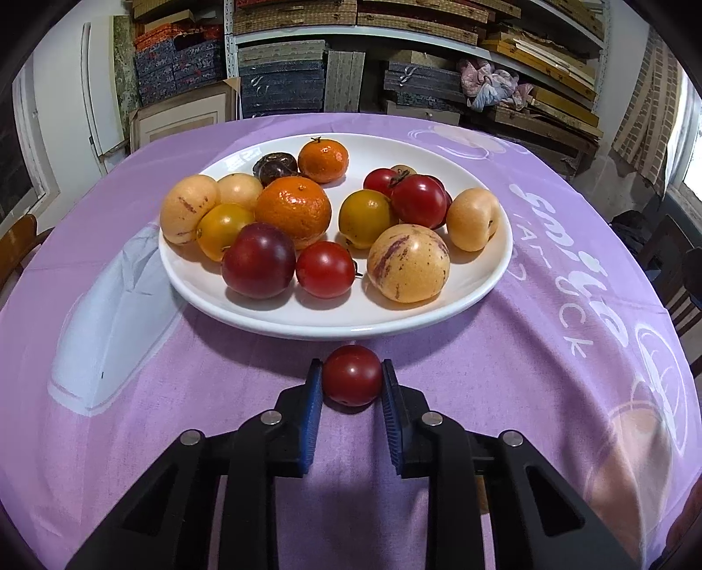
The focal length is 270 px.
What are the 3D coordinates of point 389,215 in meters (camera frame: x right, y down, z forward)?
(0.022, -0.050, 0.156)

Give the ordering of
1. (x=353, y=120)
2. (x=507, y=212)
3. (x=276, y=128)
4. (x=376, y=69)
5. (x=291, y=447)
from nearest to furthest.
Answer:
(x=291, y=447) → (x=507, y=212) → (x=276, y=128) → (x=353, y=120) → (x=376, y=69)

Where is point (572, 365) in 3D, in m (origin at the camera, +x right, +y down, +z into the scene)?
(0.136, 0.041, 0.123)

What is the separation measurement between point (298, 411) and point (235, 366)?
6.3 cm

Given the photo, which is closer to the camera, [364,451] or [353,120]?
[364,451]

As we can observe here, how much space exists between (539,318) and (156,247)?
0.294m

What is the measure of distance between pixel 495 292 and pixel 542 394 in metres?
0.075

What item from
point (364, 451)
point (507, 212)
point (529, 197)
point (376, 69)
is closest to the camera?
point (364, 451)

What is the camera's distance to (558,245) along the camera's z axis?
22.3cm

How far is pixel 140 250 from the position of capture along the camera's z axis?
165 mm

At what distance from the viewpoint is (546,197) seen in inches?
11.92

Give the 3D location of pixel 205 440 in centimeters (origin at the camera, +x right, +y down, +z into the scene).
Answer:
(-4.5, 4.3, 6.5)

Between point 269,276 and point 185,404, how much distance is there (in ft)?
0.268

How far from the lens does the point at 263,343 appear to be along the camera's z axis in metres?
0.140

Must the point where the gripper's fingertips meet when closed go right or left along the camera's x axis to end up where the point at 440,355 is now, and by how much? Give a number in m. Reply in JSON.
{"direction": "right", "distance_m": 0.049}

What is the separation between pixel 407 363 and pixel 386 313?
1.15 inches

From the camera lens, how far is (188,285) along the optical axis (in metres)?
0.118

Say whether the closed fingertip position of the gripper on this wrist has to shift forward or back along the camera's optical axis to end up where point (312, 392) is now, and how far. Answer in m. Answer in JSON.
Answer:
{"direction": "back", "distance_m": 0.034}

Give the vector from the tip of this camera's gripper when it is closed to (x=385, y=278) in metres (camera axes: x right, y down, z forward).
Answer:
(0.017, -0.045, 0.003)

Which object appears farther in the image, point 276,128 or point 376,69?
point 376,69

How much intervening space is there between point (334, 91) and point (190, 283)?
126.4 cm

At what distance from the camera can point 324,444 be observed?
0.359 feet

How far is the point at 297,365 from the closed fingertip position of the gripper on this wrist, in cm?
2.8

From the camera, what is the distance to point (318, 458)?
105 mm

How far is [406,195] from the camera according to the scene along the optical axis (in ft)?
0.470

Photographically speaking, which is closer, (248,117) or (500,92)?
(500,92)

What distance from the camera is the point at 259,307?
0.464ft
